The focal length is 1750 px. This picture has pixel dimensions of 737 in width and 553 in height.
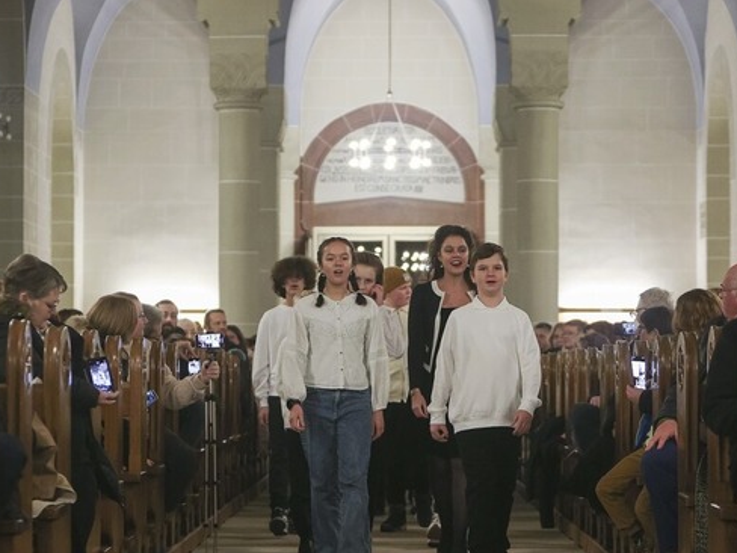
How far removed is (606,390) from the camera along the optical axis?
8880 millimetres

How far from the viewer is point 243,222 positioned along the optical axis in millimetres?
16928

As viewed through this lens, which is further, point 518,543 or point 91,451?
point 518,543

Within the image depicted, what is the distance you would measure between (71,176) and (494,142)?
19.2ft

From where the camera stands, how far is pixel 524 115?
16439 millimetres

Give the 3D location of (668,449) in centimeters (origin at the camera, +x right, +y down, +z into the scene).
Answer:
(117, 68, 682)

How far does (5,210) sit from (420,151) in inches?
302

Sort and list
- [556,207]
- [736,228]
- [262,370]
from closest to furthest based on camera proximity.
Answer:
[262,370], [556,207], [736,228]

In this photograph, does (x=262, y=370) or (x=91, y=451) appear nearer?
(x=91, y=451)

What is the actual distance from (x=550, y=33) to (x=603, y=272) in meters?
9.01

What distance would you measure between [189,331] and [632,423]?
6650 mm

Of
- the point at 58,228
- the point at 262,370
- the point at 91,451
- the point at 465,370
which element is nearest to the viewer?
the point at 91,451

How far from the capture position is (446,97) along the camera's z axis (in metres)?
25.1

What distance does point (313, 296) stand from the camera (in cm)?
817

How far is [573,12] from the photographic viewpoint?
15.7 metres

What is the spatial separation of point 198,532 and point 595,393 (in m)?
2.38

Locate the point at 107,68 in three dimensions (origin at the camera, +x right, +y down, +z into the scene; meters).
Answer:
(-3.66, -2.92, 24.66)

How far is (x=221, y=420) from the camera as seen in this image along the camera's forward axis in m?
11.2

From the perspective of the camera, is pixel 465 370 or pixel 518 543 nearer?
pixel 465 370

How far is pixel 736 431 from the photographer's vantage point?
556cm

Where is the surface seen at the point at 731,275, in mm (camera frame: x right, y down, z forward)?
(1593, -3, 7649)

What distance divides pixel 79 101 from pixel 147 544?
654 inches

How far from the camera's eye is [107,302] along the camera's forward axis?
7995mm
